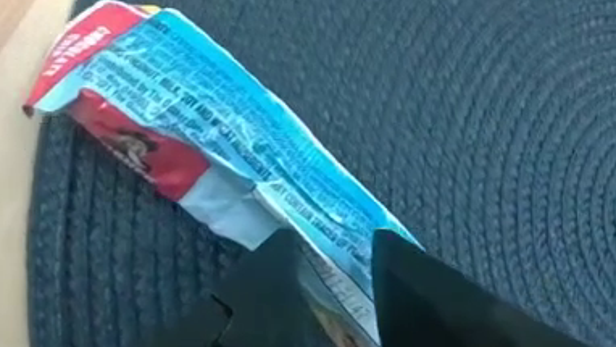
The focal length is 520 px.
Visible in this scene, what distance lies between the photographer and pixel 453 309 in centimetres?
7.2

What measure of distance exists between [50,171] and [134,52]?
0.04 m

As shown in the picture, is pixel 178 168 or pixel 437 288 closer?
pixel 437 288

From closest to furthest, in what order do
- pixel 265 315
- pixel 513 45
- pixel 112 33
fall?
pixel 265 315
pixel 112 33
pixel 513 45

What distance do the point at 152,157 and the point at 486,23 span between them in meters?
0.11

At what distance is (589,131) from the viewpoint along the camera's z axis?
0.569 feet

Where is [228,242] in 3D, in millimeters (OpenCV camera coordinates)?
(-20, 17, 129)

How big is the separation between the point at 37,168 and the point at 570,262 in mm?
154

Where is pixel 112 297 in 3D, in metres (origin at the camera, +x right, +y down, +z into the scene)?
(-0.046, 0.029, 0.122)

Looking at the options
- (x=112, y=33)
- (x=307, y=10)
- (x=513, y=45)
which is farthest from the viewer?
(x=513, y=45)

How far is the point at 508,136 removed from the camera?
163 millimetres

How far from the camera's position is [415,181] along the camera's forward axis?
0.15 metres

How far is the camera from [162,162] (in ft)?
0.35

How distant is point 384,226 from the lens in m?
0.12

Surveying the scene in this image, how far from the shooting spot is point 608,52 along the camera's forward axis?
18.0 centimetres

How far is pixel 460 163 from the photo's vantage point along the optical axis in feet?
0.51

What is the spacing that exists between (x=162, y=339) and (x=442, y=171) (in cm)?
10.9

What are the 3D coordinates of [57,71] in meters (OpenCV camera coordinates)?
(-0.051, -0.021, 0.104)

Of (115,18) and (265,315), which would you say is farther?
(115,18)

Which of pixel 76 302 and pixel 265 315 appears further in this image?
pixel 76 302

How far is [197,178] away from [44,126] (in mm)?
44

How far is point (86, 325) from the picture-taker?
119 millimetres

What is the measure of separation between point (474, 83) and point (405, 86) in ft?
0.08
